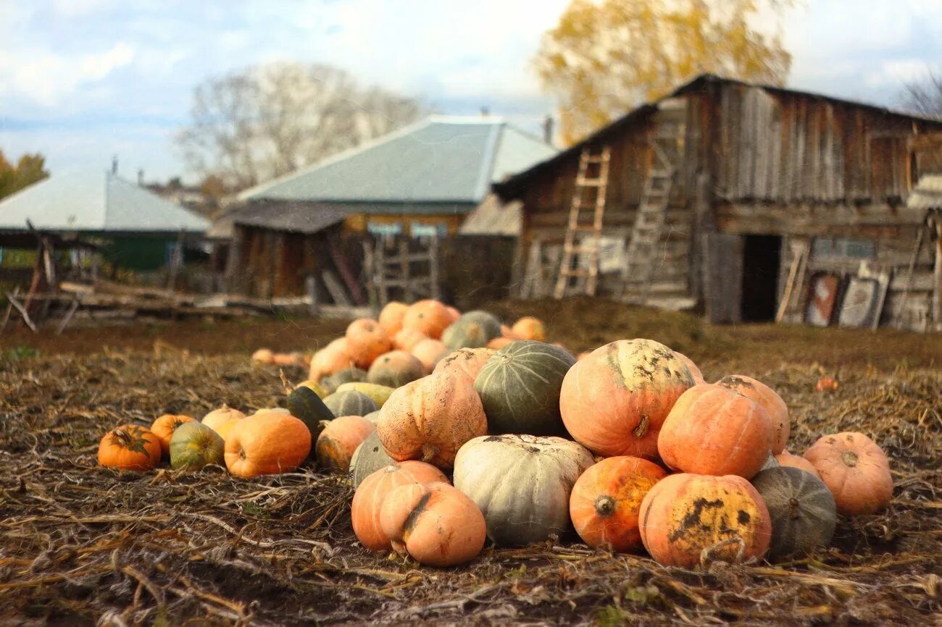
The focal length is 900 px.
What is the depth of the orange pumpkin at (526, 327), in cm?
896.9
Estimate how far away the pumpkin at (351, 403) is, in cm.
607.8
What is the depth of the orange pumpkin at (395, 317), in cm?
889.1
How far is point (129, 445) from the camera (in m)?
5.496
